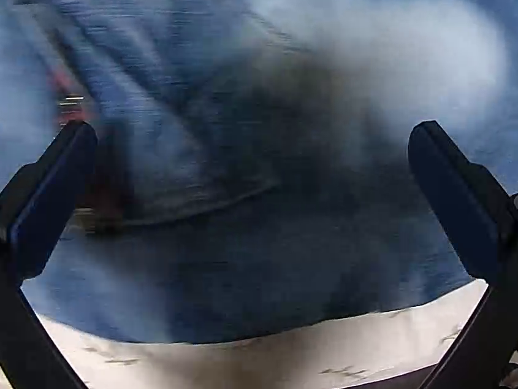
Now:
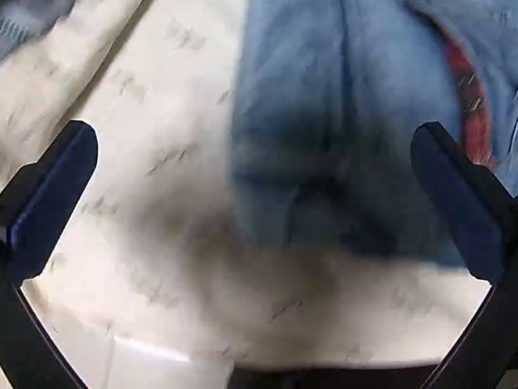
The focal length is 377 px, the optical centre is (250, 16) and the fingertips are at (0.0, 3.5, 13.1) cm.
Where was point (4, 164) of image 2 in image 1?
out of view
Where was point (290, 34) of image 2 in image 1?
out of view
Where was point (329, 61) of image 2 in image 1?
out of view
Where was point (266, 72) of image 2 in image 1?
out of view
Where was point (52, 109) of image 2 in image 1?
out of view
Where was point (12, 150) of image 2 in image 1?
out of view
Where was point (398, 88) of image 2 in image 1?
out of view
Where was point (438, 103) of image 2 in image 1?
[29, 131]
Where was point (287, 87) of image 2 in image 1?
out of view
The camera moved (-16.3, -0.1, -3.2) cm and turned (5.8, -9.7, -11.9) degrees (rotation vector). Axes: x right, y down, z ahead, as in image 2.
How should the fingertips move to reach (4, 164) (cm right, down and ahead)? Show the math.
Match in image 1: out of view, so can't triangulate
Depth ~ 15.6 cm
Right of the camera ~ -12.9 cm
Down from the camera ~ 7.8 cm
From the fingertips = (right, down, depth) - fingertips = (-12.9, 7.8, 15.6) - (0.0, 3.5, 13.1) = (-12.9, 4.3, 2.5) cm
Would the fingertips close on that exact spot? no
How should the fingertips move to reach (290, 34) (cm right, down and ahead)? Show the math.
Match in image 1: out of view, so can't triangulate
Depth ~ 18.2 cm
Right of the camera = (x - centre x) * depth / focal length = (290 - 250) * 18.2 / 377 = 1.9 cm
Down from the camera = (y - centre y) * depth / focal length = (34 - 16) * 18.2 / 377 = 0.9 cm
From the fingertips = (right, down, depth) - fingertips = (1.9, 0.9, 18.2) - (0.0, 3.5, 13.1) = (1.9, -2.6, 5.1) cm
Would the fingertips close on that exact spot? no
